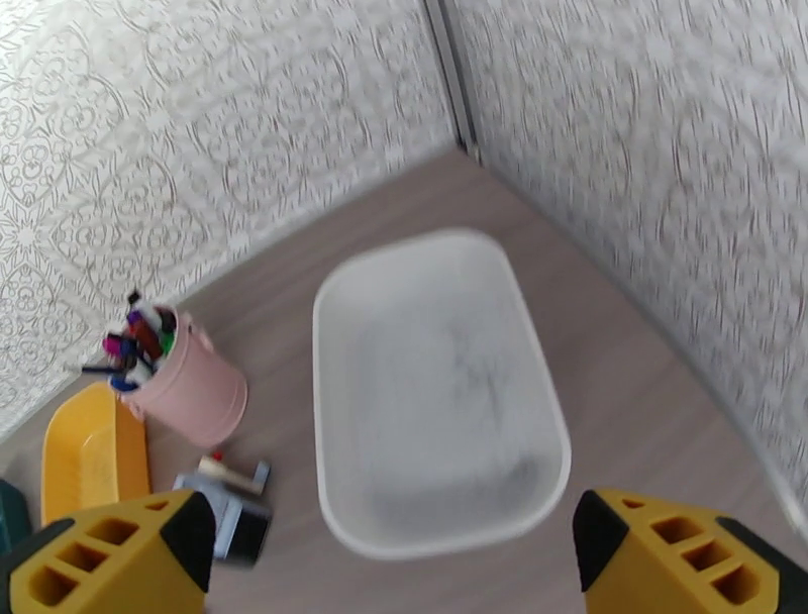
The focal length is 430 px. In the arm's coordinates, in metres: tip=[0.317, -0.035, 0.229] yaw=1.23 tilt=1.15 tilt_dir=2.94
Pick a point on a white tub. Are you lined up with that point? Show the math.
White tub: at (441, 433)
Going straight down, the gripper lands at: (497, 561)
Error right in the picture ~ -0.035 m
Error up in the picture ~ 0.105 m
Picture right, in the arm's axes = (cos(yaw), sin(yaw)) = (cos(1.23), sin(1.23)) = (0.334, 0.942)
Picture up, in the arm's axes = (-sin(yaw), cos(yaw)) = (-0.942, 0.334)
Move = error right * picture right + error up * picture up = -0.035 * (0.334, 0.942) + 0.105 * (-0.942, 0.334) = (-0.111, 0.002) m
New position = tip + move = (0.317, -0.035) + (-0.111, 0.002) = (0.206, -0.033) m
Length of the move = sqrt((-0.111)**2 + 0.002**2) = 0.111 m
Lined up (within 0.02 m)? 0.111 >= 0.02, so no
